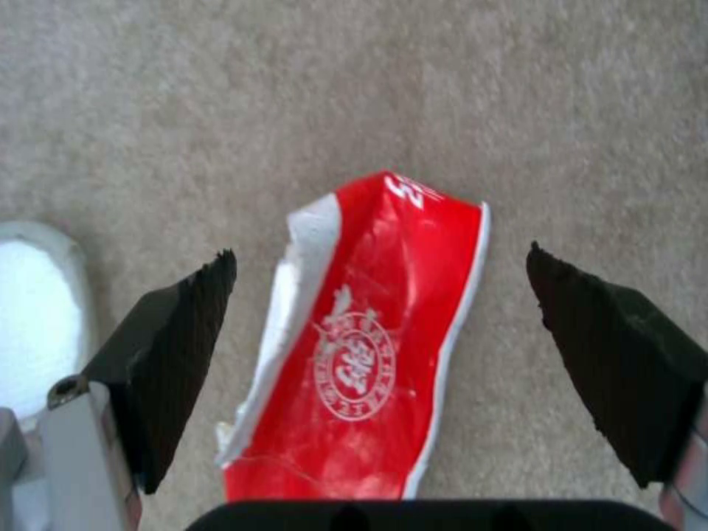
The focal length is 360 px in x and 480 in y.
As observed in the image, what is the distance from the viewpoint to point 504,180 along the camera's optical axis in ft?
0.65

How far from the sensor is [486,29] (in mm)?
199

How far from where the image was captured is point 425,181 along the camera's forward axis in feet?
0.66

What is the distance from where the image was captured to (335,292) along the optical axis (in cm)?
17.0

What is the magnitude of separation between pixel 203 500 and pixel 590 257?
23.7cm

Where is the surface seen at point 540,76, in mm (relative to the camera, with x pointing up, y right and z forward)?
(79, 102, 198)

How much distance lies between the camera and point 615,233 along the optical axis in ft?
0.64

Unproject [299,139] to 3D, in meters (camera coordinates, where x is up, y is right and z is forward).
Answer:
(0.054, -0.032, 0.203)

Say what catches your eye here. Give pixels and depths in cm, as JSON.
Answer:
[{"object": "floor", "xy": [517, 110], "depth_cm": 19.8}, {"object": "red-white wrapper", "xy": [369, 347], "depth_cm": 17.3}]

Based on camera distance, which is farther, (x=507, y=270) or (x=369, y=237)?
(x=507, y=270)

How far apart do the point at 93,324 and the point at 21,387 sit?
0.05 meters

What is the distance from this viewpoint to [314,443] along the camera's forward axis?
0.17 meters

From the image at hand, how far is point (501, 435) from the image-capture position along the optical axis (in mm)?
195

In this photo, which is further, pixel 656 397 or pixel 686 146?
pixel 686 146

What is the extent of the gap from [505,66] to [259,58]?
0.14 metres

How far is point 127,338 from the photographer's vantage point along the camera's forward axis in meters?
0.08

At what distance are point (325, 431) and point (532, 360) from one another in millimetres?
115
